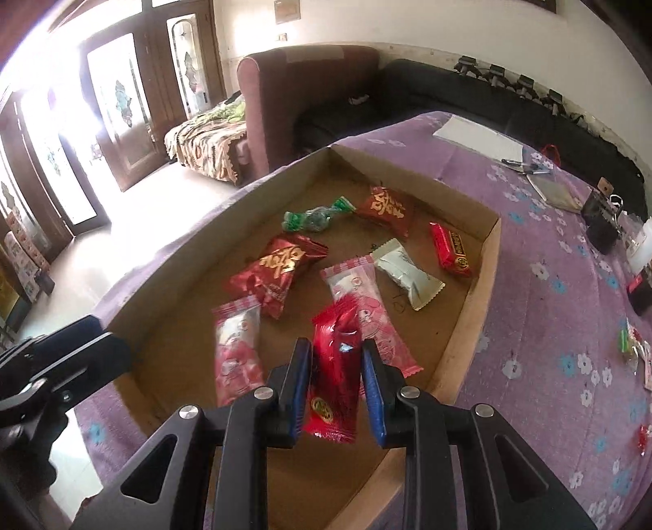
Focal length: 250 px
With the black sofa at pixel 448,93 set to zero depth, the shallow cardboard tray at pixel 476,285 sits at -82.9 cm.
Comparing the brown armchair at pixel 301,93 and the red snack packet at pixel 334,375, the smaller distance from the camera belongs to the red snack packet.
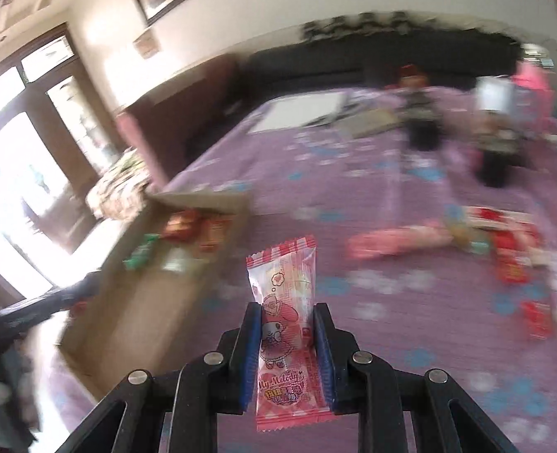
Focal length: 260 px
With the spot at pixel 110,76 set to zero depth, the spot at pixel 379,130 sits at -175.9 cm.
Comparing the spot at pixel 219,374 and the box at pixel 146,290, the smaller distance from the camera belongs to the spot at pixel 219,374.
